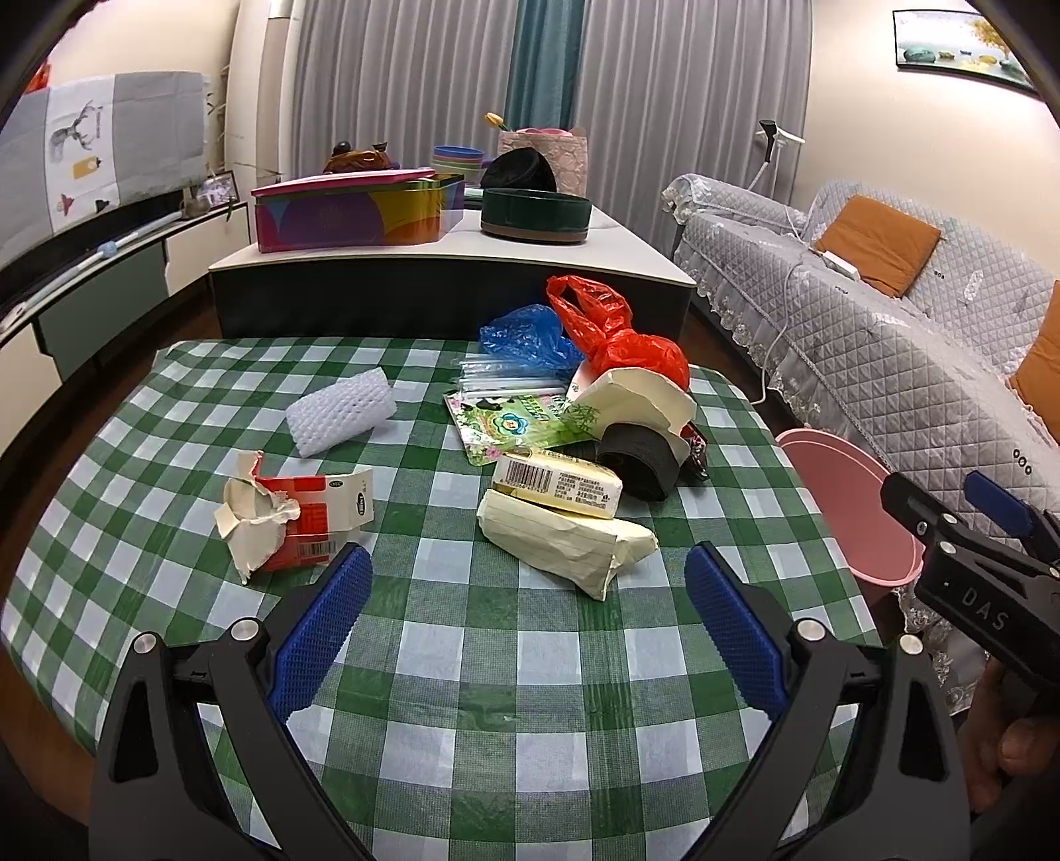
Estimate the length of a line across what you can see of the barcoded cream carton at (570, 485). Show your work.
True span: about 7.4 cm
Edges: (496, 464), (619, 499)
Span in the image = sqrt((619 - 496)^2 + (499 - 464)^2) = 128 px
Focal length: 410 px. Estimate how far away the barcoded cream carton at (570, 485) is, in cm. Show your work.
Distance = focal length * true span / span in the image = 410 * 7.4 / 128 = 23.7 cm
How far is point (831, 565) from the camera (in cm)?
23.6
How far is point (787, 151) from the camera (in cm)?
158.7
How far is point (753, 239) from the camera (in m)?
1.067
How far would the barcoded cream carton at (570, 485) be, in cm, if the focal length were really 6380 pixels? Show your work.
Distance = focal length * true span / span in the image = 6380 * 7.4 / 128 = 368.8 cm
